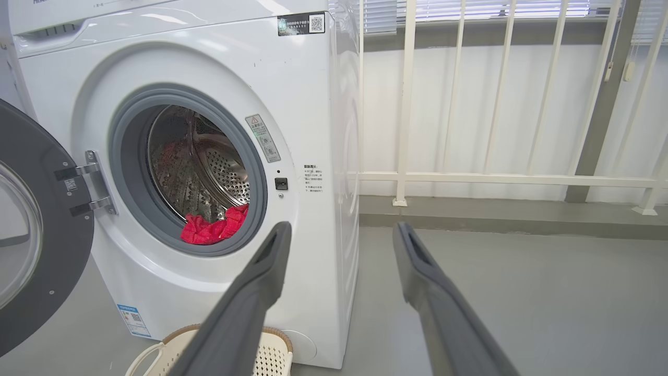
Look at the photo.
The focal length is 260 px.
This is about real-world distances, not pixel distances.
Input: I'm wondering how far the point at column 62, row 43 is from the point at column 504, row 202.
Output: 167.3 centimetres
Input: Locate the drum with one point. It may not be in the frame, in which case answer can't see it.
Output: column 208, row 167
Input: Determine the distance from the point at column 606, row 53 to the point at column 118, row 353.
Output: 196.3 centimetres
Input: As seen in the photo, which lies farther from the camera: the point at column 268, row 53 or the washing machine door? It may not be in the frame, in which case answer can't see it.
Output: the washing machine door
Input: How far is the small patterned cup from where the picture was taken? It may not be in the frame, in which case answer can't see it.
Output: can't see it
